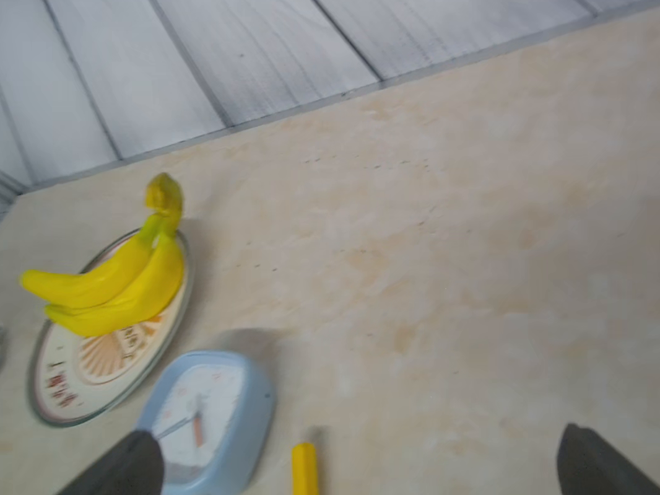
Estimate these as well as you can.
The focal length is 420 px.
Need the left-right offset of the plate at (82, 372) wrt the fingertips. No need to be exact.

I'd say 276 millimeters left.

how far ahead of the gripper tips is the plate at (82, 372) along its axis
No need to be exact.

Still 228 millimeters.

